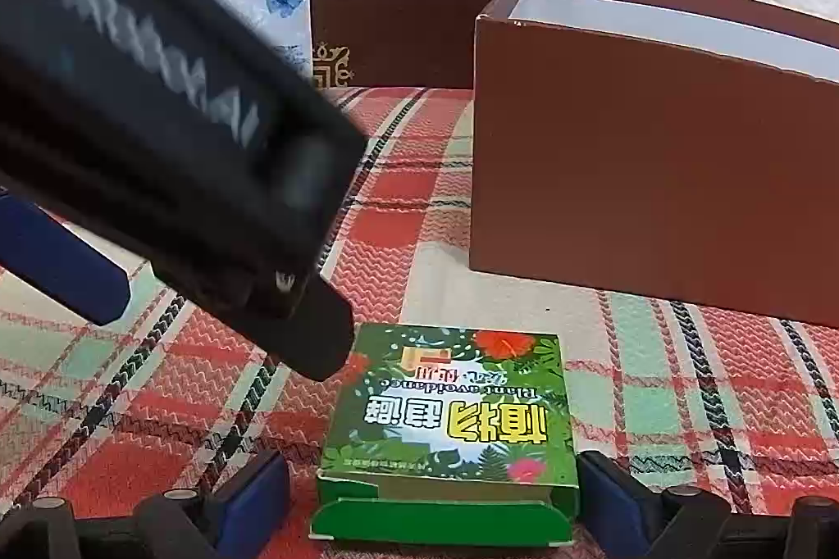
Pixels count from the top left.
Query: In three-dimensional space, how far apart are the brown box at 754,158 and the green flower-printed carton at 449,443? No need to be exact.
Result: 15 cm
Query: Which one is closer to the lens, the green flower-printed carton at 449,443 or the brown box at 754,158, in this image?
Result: the green flower-printed carton
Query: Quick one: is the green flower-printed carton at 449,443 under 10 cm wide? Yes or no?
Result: yes
